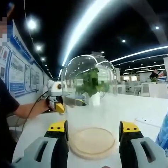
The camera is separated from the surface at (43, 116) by 41.7 centimetres.
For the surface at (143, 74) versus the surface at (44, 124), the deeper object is the surface at (143, 74).
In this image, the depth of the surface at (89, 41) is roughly 278.4 centimetres.
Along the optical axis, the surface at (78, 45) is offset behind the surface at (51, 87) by 270.8 centimetres.
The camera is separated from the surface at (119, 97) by 89.0 centimetres.
